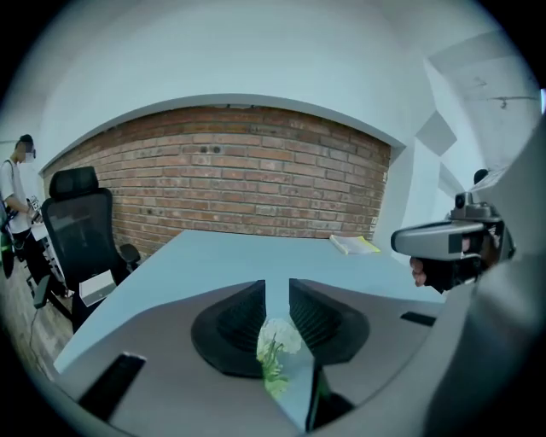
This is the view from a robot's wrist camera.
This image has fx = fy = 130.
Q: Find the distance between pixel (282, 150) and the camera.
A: 0.616 metres
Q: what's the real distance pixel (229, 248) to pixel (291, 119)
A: 0.709 metres
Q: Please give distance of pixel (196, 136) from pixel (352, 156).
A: 0.874 metres
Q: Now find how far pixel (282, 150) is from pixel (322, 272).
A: 0.596 metres
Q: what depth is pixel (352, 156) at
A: 0.650 metres
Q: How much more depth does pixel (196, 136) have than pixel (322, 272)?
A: 0.088 metres
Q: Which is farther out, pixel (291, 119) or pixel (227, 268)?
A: pixel (291, 119)
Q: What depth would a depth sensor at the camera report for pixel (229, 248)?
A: 0.559 metres
